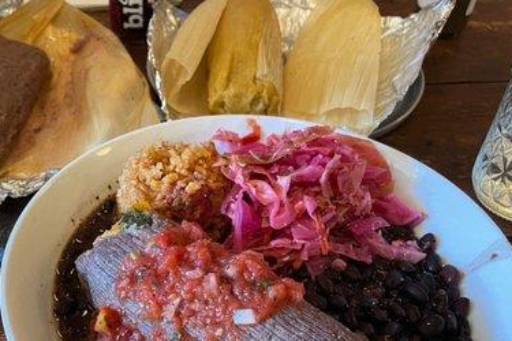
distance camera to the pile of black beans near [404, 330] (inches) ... 16
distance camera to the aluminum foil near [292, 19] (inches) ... 25
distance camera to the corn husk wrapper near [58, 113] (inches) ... 23
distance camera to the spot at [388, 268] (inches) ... 17
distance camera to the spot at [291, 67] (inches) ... 23
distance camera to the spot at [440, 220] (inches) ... 18
